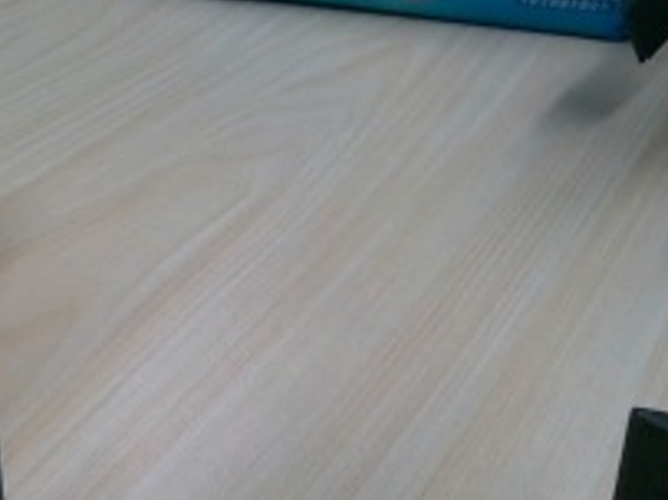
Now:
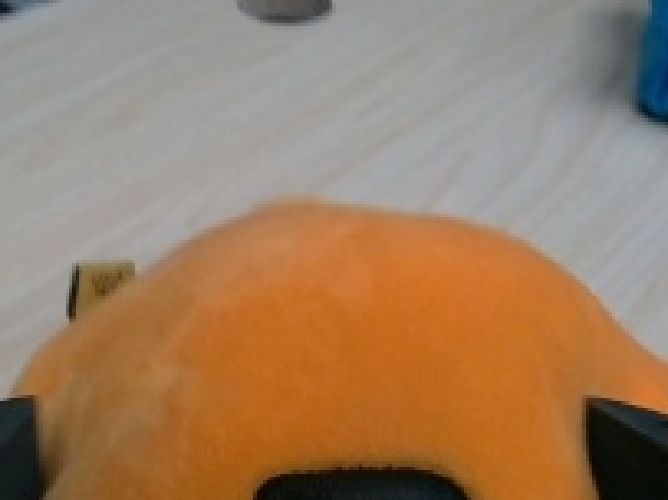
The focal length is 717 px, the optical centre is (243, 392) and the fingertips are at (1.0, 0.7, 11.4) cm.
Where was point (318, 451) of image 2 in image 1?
out of view
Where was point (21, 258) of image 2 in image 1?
out of view
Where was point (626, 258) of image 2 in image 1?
[135, 93]
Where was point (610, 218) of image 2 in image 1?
[135, 67]
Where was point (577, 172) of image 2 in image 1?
[123, 37]
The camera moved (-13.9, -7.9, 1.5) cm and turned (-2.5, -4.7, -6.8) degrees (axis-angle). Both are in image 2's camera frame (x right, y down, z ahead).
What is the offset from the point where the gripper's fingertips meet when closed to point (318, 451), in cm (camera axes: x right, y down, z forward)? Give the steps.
In image 1: out of view, so can't triangulate
Depth by eye ~ 8.2 cm
Right of the camera = (x - centre x) * depth / focal length = (318 - 243) * 8.2 / 717 = 0.9 cm
Down from the camera = (y - centre y) * depth / focal length = (451 - 392) * 8.2 / 717 = 0.7 cm
From the fingertips = (right, down, depth) - fingertips = (0.9, 0.7, 8.2) - (1.0, 0.7, 11.4) = (-0.1, 0.0, -3.2) cm
Is that point where the fingertips would close? maybe
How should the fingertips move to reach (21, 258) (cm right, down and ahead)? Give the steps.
In image 1: out of view, so can't triangulate
Depth by eye ~ 24.2 cm
Right of the camera = (x - centre x) * depth / focal length = (21 - 243) * 24.2 / 717 = -7.5 cm
Down from the camera = (y - centre y) * depth / focal length = (258 - 392) * 24.2 / 717 = -4.5 cm
From the fingertips = (right, down, depth) - fingertips = (-7.5, -4.5, 24.2) - (1.0, 0.7, 11.4) = (-8.5, -5.2, 12.8) cm
Is that point where the fingertips would close? no
